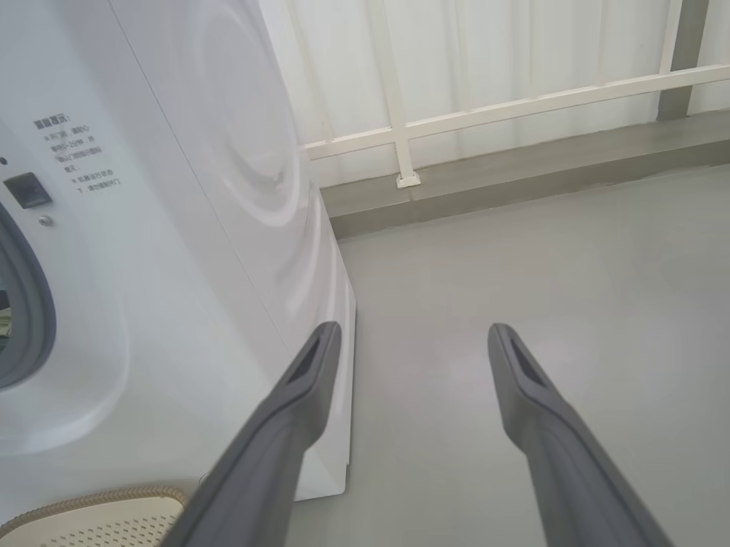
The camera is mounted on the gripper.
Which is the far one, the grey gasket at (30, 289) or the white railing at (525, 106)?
white railing
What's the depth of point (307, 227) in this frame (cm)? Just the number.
58.1
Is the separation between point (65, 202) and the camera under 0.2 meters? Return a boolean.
false
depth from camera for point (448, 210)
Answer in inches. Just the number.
43.6
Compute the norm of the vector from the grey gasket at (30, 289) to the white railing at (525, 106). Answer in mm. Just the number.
1178
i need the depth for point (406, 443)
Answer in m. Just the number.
0.545
